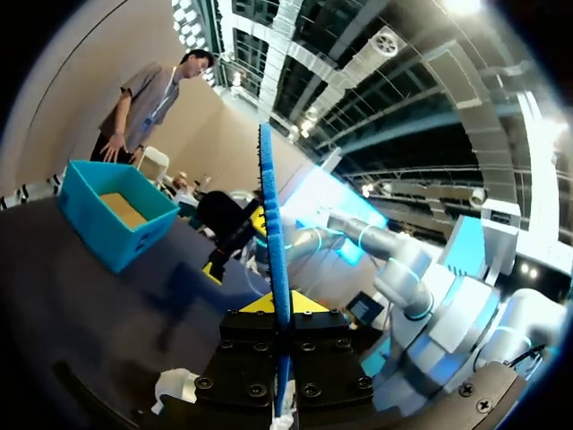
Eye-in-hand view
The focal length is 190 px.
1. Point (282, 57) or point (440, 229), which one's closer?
point (282, 57)
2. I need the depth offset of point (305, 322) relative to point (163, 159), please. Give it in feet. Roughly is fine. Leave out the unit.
-6
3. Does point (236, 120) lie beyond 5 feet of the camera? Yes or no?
Yes.
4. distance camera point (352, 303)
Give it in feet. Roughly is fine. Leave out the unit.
8
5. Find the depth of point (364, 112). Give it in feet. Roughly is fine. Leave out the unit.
13
